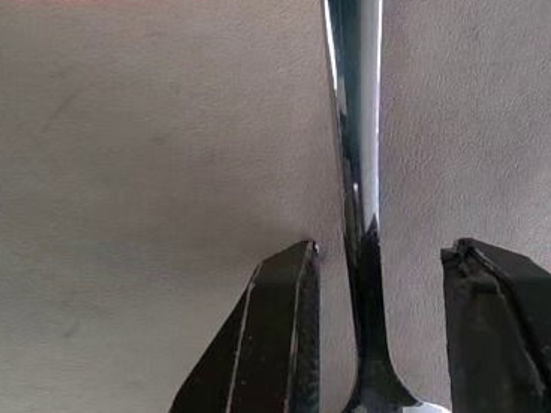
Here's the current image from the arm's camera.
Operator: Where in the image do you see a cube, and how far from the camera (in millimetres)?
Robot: I don't see the cube anywhere in the frame.
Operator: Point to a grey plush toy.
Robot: This image doesn't seem to have a grey plush toy in it.
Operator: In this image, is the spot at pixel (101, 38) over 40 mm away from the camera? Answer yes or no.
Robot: Yes
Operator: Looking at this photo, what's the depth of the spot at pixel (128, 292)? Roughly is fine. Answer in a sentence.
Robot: The spot at pixel (128, 292) sits 100 mm from the camera.
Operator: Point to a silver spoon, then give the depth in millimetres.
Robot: (349, 81), 79 mm
